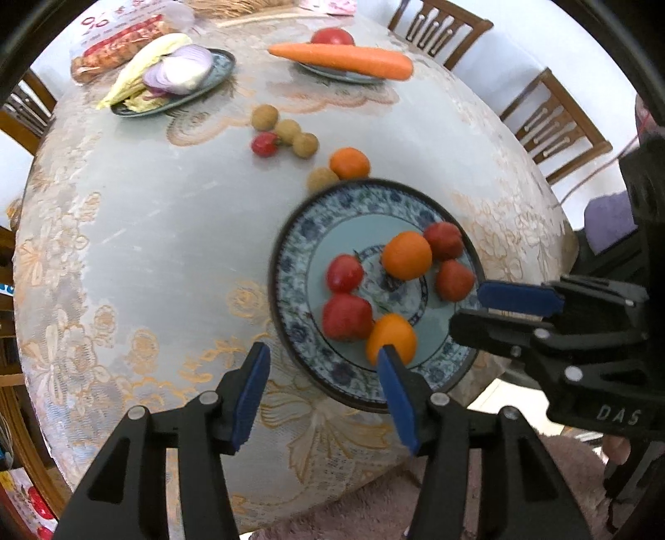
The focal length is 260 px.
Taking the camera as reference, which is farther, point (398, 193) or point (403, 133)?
point (403, 133)

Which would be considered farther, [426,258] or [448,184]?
[448,184]

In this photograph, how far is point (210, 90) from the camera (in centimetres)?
22.4

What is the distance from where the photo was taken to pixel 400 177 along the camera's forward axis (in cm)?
22.6

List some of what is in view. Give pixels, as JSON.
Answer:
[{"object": "orange", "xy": [391, 339]}]

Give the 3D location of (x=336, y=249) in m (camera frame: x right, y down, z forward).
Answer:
(0.011, -0.025, 0.186)

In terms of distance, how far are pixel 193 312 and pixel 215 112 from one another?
0.21 meters

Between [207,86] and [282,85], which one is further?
[282,85]

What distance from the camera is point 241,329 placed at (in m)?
0.17

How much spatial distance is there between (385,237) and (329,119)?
0.15 metres

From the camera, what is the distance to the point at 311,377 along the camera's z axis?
0.475 feet

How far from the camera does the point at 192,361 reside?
0.15m

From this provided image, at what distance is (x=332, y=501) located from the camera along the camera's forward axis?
14.1cm

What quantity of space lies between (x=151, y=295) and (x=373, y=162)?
0.750 ft

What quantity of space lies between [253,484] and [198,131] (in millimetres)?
317

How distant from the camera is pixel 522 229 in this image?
0.25 metres

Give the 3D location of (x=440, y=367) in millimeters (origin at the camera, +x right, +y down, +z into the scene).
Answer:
(90, 64, 171)

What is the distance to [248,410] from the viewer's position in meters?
0.08
